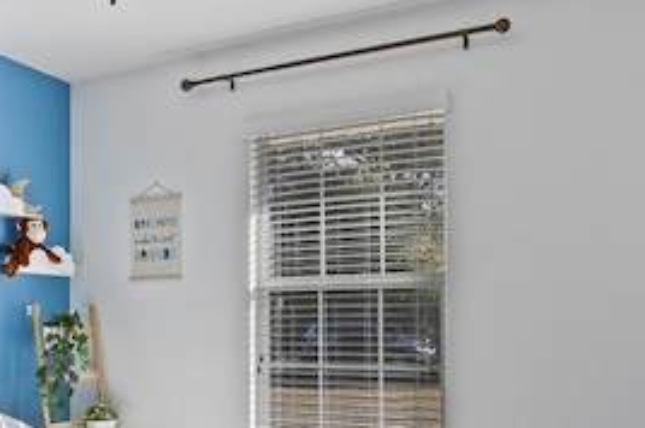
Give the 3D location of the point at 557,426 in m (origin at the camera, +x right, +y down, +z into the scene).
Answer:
(1.01, 0.95, 3.48)

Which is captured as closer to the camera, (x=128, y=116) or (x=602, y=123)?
(x=602, y=123)

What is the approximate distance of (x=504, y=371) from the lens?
3597 mm

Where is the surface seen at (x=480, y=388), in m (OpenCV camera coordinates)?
(0.71, 0.82, 3.62)

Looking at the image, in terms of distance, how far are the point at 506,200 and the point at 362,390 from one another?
1.14 m

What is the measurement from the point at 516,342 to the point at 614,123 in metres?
1.02

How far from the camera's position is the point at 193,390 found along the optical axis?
420 cm

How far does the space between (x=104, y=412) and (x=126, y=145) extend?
5.33ft

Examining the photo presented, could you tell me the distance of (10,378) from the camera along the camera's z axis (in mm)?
4053

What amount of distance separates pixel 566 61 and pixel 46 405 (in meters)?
3.15

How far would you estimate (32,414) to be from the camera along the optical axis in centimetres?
418

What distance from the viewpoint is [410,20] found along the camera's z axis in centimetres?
397

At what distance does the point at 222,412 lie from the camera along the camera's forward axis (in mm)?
4111

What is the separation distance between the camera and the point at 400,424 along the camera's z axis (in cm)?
374

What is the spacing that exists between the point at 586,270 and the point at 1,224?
119 inches

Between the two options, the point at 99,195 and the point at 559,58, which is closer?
the point at 559,58

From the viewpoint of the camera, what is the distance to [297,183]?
13.6ft

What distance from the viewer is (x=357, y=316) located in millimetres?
3915

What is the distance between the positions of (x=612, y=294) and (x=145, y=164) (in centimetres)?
257

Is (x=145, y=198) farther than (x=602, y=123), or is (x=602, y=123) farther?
(x=145, y=198)

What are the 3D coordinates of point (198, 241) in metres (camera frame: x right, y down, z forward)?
(-0.72, 0.16, 4.30)
